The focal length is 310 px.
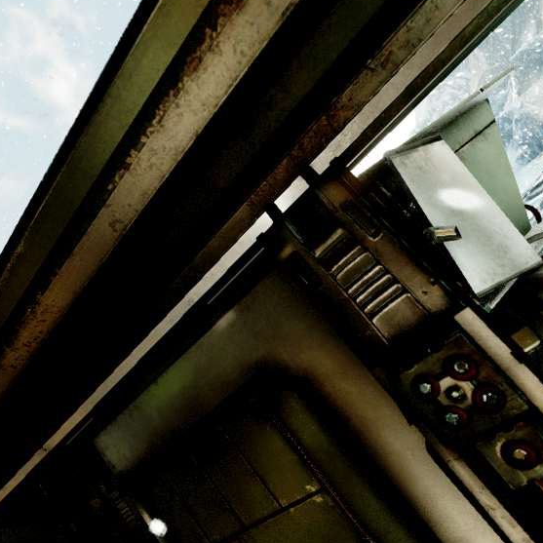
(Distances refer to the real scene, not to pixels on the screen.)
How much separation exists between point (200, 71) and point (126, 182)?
34 cm

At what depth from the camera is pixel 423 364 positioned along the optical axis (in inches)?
29.4

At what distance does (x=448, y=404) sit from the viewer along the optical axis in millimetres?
737

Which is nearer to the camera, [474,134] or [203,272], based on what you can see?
[203,272]

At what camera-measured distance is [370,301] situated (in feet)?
2.80

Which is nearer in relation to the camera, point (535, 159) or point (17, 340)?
point (17, 340)

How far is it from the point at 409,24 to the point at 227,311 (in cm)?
97

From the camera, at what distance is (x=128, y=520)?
1516 mm

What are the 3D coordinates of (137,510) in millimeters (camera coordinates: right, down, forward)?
(-644, 1151, 1437)

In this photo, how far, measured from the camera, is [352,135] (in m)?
0.92

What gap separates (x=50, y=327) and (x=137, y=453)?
736mm

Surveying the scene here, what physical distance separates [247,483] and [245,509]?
125 millimetres

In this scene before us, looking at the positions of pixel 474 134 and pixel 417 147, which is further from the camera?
pixel 474 134

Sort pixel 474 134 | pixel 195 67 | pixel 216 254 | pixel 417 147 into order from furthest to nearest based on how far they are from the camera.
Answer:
pixel 474 134 → pixel 417 147 → pixel 216 254 → pixel 195 67

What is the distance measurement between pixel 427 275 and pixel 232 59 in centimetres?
70

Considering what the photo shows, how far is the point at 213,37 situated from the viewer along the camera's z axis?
2.33 feet

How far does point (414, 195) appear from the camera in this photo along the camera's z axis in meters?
1.19

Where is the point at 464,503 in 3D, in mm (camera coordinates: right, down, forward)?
(584, 706, 948)

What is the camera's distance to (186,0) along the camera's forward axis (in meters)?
0.66

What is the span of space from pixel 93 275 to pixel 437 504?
1316 millimetres

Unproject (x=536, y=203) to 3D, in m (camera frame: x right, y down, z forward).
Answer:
(14.15, -3.61, 17.43)

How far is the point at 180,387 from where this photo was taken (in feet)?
4.16

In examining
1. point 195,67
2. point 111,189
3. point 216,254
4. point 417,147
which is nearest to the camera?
point 195,67
